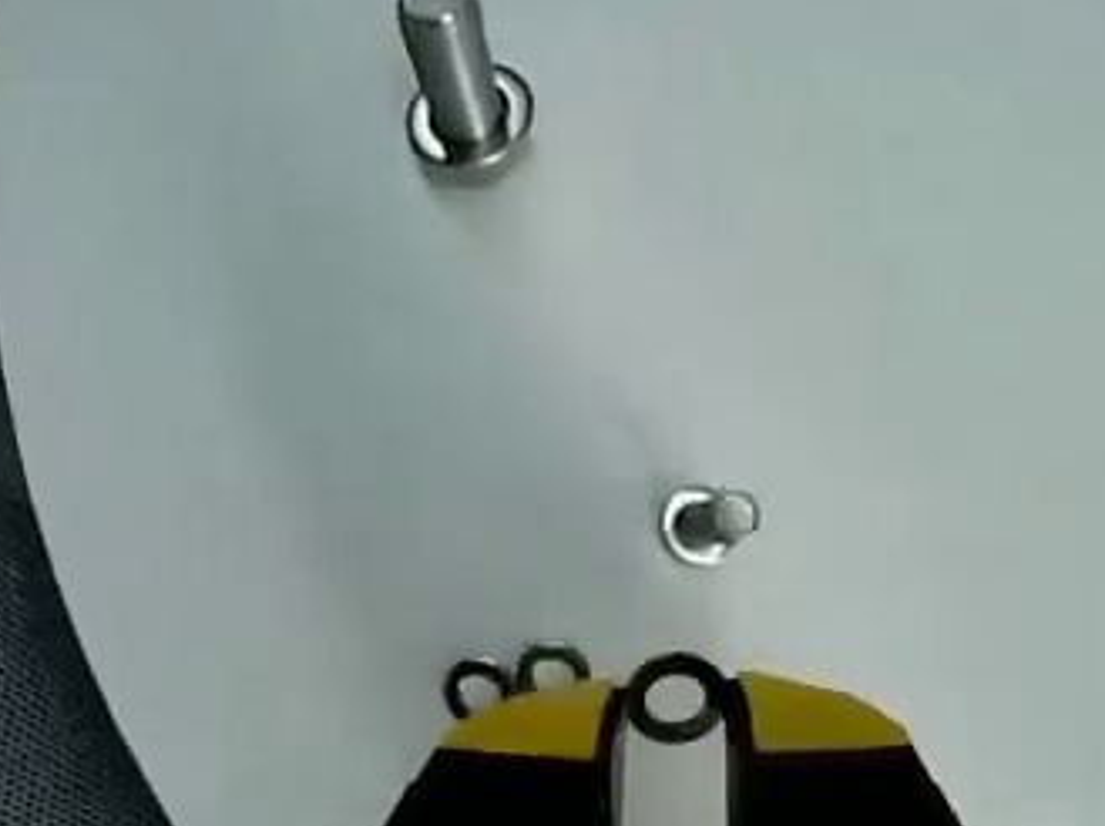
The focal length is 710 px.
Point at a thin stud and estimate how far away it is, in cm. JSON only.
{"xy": [706, 528], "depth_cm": 18.5}
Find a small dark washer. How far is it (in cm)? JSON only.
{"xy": [676, 700], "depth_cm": 17.3}
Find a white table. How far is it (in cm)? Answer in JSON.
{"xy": [1026, 169], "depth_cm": 21.9}
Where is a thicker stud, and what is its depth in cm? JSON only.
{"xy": [455, 78], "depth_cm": 16.2}
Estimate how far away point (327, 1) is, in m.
0.223
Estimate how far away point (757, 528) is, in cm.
18.6
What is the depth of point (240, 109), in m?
0.210
